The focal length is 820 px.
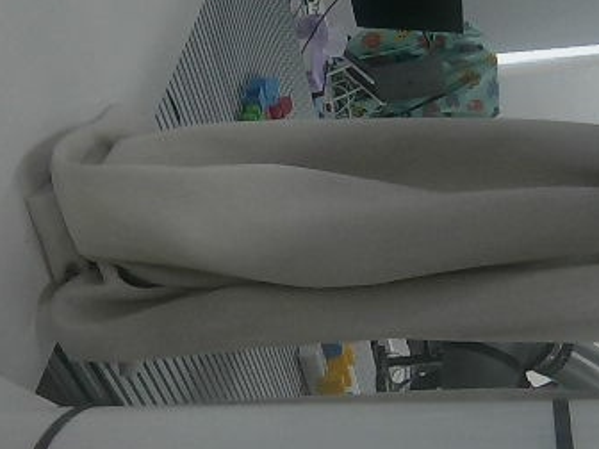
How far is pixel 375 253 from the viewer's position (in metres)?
0.736

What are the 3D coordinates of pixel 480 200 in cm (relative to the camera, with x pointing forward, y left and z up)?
(74.4, -16.5, 2.2)

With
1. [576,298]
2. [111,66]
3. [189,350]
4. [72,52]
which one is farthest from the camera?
[111,66]

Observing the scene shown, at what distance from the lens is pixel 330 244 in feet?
2.416

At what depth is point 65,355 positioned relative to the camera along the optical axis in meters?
0.837

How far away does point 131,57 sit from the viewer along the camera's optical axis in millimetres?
1032

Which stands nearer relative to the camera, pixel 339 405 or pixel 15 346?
pixel 339 405

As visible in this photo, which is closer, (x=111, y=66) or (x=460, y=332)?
(x=460, y=332)

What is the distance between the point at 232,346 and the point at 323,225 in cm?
15.3

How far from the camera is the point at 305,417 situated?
1.391 feet

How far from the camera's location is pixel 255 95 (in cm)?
153.6

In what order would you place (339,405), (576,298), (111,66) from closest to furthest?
(339,405) < (576,298) < (111,66)

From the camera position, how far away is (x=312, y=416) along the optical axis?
0.425 m

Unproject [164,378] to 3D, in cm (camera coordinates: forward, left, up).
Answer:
(107.0, 17.4, -20.0)

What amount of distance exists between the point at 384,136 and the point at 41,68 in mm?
349

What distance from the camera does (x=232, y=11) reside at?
4.816 feet

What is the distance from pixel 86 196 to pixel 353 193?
244 mm

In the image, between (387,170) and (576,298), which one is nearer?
(576,298)

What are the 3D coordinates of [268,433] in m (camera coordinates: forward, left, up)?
(0.414, 0.016, -0.105)

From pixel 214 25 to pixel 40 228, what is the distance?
0.667 metres

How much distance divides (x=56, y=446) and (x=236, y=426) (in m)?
0.095

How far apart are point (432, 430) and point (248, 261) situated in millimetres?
373

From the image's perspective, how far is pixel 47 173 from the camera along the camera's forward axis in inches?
32.35
